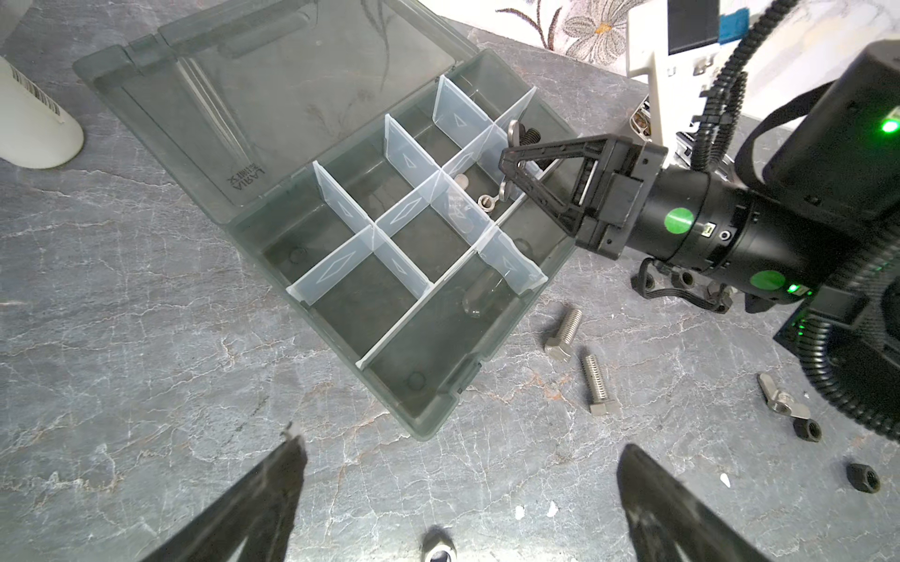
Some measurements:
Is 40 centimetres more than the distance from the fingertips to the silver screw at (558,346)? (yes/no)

Yes

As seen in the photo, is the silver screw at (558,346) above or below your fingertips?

Above

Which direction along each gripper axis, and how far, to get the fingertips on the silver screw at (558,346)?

9.0 centimetres right, 8.9 centimetres down and 16.2 centimetres forward

